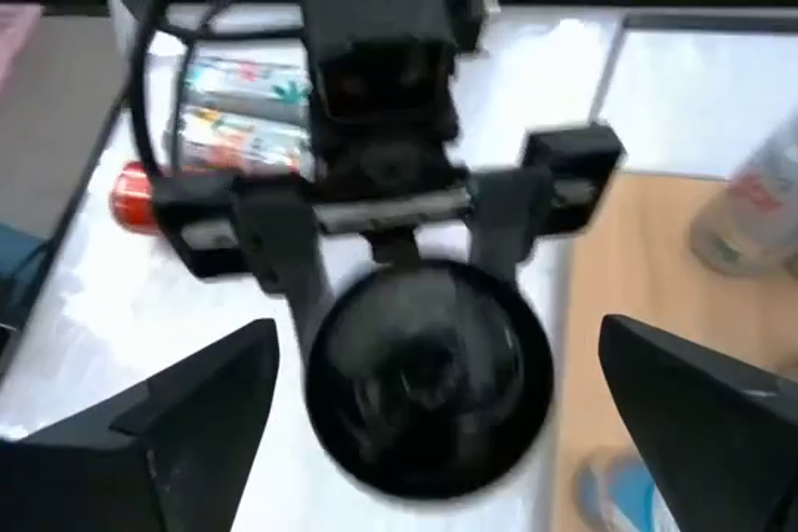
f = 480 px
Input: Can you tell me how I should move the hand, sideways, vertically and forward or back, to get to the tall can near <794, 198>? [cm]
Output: It's 18.6 centimeters right, 0.5 centimeters up and 13.4 centimeters forward.
